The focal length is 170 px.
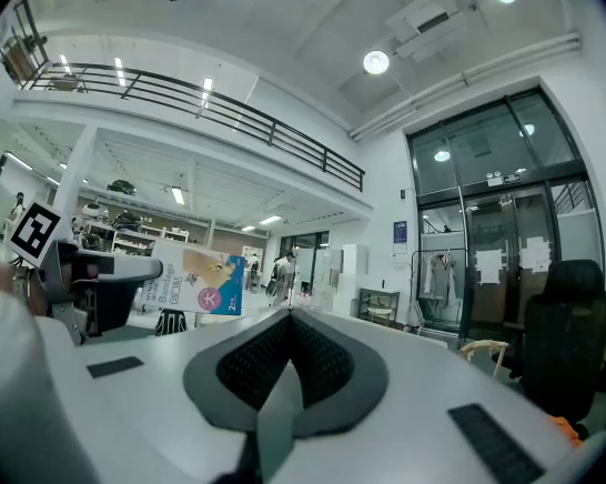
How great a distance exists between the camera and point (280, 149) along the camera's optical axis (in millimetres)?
2696

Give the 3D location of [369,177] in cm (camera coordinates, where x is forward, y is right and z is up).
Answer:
(389.3, 167.2, 160.7)

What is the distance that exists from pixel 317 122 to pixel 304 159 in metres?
1.385

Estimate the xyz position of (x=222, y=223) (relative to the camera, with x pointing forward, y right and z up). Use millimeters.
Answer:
(6100, -3134, 689)

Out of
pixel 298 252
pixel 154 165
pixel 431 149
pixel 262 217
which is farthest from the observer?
pixel 298 252

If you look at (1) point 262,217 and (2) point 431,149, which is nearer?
(2) point 431,149

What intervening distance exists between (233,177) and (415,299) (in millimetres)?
4144

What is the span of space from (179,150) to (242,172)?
0.933 m

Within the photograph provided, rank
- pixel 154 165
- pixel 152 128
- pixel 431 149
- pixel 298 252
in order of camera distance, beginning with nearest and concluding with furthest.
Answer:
pixel 152 128
pixel 154 165
pixel 431 149
pixel 298 252

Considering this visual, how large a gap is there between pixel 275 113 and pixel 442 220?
12.730 ft

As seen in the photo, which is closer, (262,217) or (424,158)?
(424,158)

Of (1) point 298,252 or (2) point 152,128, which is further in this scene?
(1) point 298,252

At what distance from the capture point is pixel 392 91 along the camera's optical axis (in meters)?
3.131

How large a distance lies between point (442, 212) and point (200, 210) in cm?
652.0

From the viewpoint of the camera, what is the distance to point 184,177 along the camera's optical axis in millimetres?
2835

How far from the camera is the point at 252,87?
249.3 centimetres

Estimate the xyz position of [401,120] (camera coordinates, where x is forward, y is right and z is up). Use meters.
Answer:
(3.163, 2.424, 2.883)

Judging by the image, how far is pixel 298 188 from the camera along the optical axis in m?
2.607

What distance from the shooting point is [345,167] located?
3.605 meters

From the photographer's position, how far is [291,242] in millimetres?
6525

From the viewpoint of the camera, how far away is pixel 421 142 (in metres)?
3.119

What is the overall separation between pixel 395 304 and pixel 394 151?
131.15 inches

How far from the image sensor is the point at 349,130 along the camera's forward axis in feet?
13.081
